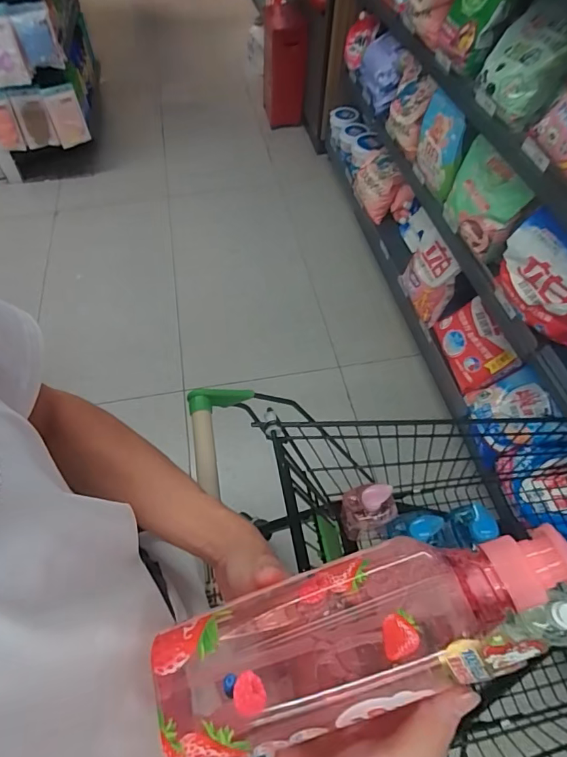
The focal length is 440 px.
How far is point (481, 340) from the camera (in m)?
1.44
